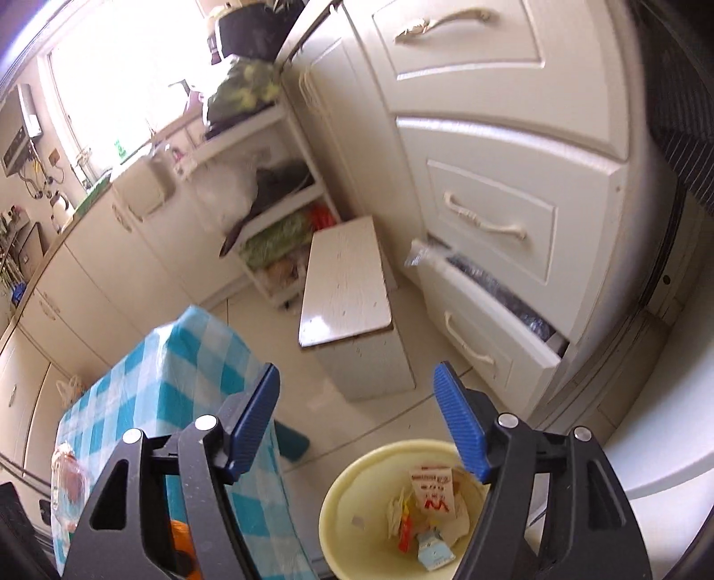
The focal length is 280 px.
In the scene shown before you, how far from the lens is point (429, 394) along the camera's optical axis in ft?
1.90

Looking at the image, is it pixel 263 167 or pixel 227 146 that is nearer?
pixel 227 146

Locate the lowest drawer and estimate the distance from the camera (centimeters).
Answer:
(482,312), 35.4 centimeters

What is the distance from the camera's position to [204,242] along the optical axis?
3.047 ft

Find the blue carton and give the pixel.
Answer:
[435, 551]

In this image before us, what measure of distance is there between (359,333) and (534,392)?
28.4 centimetres

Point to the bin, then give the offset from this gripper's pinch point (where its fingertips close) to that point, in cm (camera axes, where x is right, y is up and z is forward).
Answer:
(352, 490), offset (-0.7, -20.9, 16.1)

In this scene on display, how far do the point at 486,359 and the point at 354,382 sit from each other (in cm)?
28.8

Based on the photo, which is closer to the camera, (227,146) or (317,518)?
(317,518)

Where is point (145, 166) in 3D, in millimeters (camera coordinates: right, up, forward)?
(-665, 418, 592)

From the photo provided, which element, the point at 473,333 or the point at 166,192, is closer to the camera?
the point at 473,333

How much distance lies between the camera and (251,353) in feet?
1.59

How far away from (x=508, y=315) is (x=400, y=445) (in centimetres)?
20.8

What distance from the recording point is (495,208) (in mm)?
269

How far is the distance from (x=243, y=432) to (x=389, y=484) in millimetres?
374

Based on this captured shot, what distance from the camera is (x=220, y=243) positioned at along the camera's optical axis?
0.96 meters

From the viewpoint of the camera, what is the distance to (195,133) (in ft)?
2.31

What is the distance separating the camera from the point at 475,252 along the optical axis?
1.191ft

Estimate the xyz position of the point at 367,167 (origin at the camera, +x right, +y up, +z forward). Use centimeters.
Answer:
(2.2, 29.2, 55.9)

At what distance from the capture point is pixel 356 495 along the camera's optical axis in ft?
0.98
